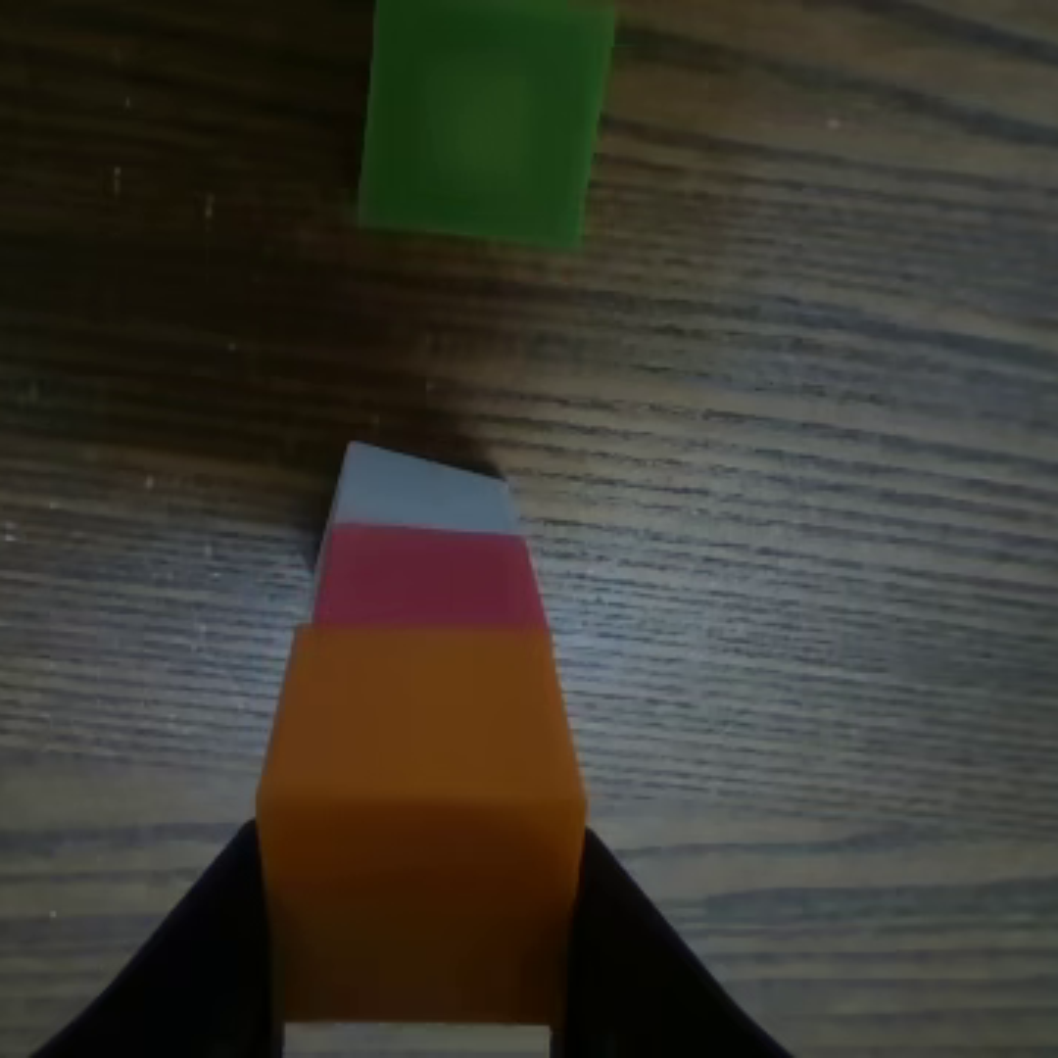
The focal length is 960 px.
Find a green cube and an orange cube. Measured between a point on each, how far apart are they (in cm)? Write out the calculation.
Green cube: pixel (489, 63), depth ≈ 10.2 cm
Orange cube: pixel (421, 780), depth ≈ 7.8 cm
Offset across the image ≈ 7.1 cm
Depth offset = 10.2 - 7.8 = 2.4 cm
Distance = √(offset across the image² + depth offset²) = √(7.1² + 2.4²) = 7.5 cm
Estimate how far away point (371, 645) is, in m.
0.094
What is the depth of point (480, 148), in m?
0.105
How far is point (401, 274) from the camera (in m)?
0.136
